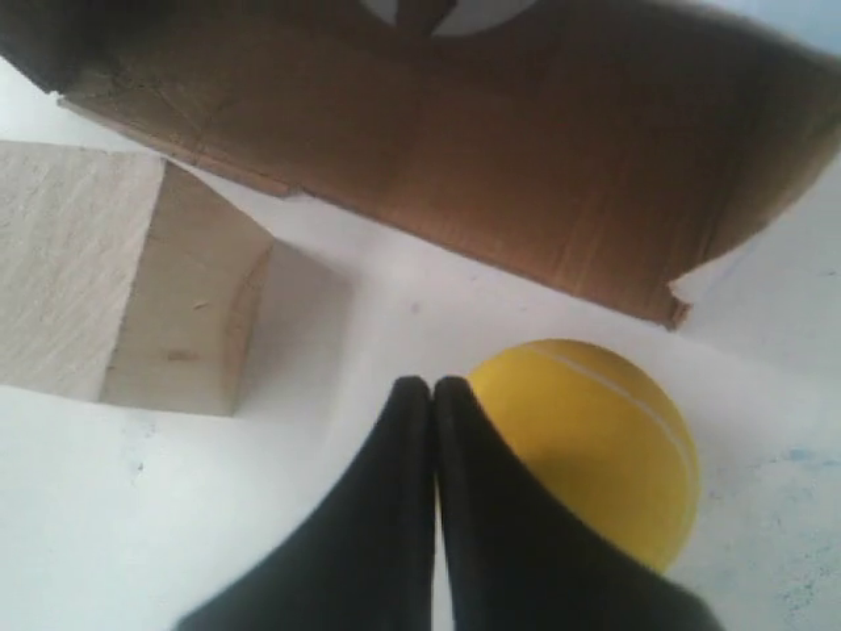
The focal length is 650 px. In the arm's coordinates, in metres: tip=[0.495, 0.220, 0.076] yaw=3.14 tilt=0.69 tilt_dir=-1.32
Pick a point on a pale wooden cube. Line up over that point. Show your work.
Pale wooden cube: pixel (125, 284)
Where the gripper would land: (469, 481)
Offset right in the picture ≈ -0.077 m
Offset up in the picture ≈ 0.044 m
Picture right, in the arm's axes = (cos(yaw), sin(yaw)) = (cos(3.14), sin(3.14)) = (-1.000, 0.002)
Picture up, in the arm's axes = (-sin(yaw), cos(yaw)) = (-0.002, -1.000)
Move = offset right * picture right + offset up * picture up = -0.077 * (-1.000, 0.002) + 0.044 * (-0.002, -1.000) = (0.077, -0.044) m
Goal = tip + move = (0.495, 0.220) + (0.077, -0.044) = (0.572, 0.176) m
Distance to move = sqrt(0.077^2 + (-0.044)^2) = 0.089 m
Lined up before the move (within 0.02 m)? 0.089 >= 0.02, so no
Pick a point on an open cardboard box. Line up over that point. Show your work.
Open cardboard box: pixel (459, 143)
Where the gripper would land: (469, 481)
Offset right in the picture ≈ -0.001 m
Offset up in the picture ≈ 0.105 m
Picture right, in the arm's axes = (cos(yaw), sin(yaw)) = (cos(3.14), sin(3.14)) = (-1.000, 0.002)
Picture up, in the arm's axes = (-sin(yaw), cos(yaw)) = (-0.002, -1.000)
Move = offset right * picture right + offset up * picture up = -0.001 * (-1.000, 0.002) + 0.105 * (-0.002, -1.000) = (0.001, -0.105) m
Goal = tip + move = (0.495, 0.220) + (0.001, -0.105) = (0.496, 0.115) m
Distance to move = sqrt(0.001^2 + (-0.105)^2) = 0.105 m
Lined up before the move (within 0.02 m)? 0.105 >= 0.02, so no
